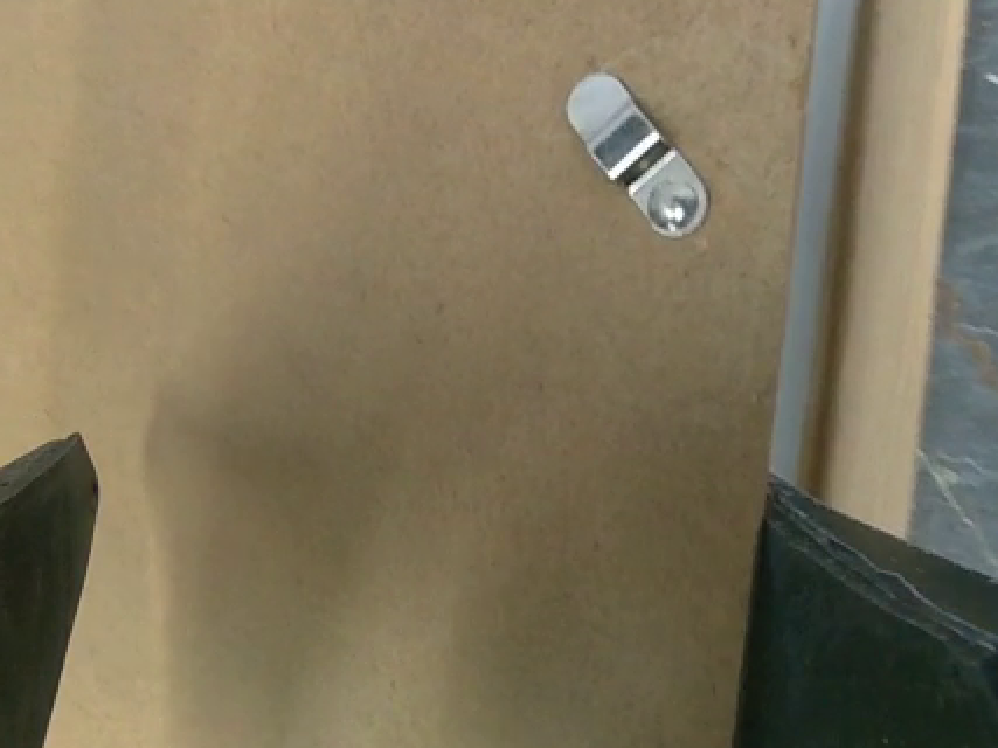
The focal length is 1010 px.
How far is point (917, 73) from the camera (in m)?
0.20
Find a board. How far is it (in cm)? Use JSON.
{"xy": [141, 45], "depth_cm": 18.0}
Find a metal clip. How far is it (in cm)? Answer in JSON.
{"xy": [636, 157], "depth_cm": 13.4}
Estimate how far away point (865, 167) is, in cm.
20.2
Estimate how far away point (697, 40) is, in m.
0.13
